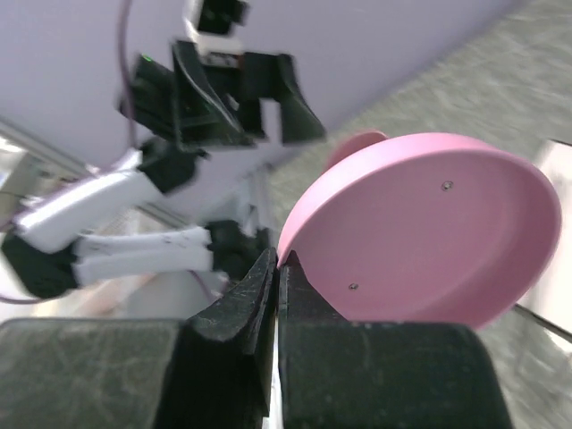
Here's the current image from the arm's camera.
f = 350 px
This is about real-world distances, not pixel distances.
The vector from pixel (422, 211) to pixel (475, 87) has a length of 56.4 cm.
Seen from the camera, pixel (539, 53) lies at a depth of 56.3 cm.
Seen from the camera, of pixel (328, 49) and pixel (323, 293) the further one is pixel (328, 49).
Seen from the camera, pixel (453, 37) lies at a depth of 70.0 cm.
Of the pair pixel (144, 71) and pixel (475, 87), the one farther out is pixel (475, 87).
